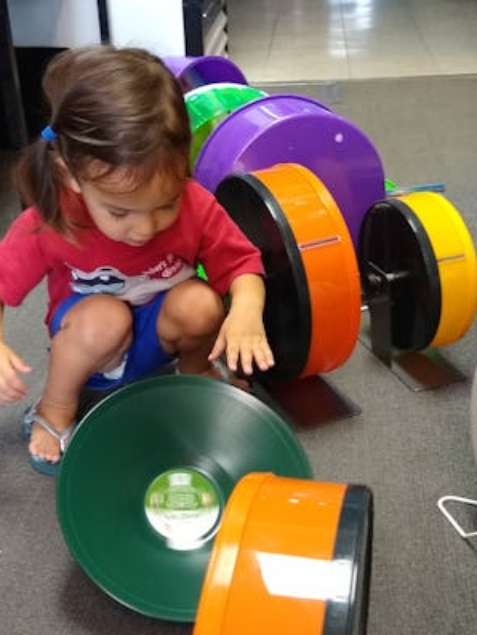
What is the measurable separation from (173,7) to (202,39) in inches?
5.2

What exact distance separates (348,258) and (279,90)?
190cm

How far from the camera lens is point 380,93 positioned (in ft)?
9.33

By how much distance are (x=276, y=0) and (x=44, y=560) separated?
4264mm

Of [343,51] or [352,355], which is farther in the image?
[343,51]

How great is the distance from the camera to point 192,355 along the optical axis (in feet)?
3.88

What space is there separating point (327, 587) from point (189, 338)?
0.64m

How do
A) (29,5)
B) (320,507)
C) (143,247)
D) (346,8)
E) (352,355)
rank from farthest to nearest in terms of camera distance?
(346,8)
(29,5)
(352,355)
(143,247)
(320,507)

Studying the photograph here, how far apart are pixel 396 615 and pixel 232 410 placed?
0.28 m

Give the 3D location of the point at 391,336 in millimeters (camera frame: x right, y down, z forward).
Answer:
(236, 30, 1342)

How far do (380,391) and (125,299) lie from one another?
0.42 m

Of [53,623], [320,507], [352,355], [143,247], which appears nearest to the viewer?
[320,507]

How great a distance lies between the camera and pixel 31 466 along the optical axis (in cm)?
116

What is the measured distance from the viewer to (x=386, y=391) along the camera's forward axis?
129 centimetres

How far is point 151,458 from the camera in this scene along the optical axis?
977 millimetres

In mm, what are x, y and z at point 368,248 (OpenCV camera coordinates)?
(211, -111, 1408)

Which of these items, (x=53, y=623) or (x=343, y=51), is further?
(x=343, y=51)

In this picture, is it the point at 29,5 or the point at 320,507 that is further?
the point at 29,5

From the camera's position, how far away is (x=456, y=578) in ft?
3.08

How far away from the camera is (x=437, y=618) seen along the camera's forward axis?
0.89 meters

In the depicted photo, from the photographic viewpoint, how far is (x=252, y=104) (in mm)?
1549

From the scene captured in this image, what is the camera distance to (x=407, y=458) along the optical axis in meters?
1.14

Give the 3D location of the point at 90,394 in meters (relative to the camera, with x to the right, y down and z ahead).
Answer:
(-0.21, 0.11, 1.25)
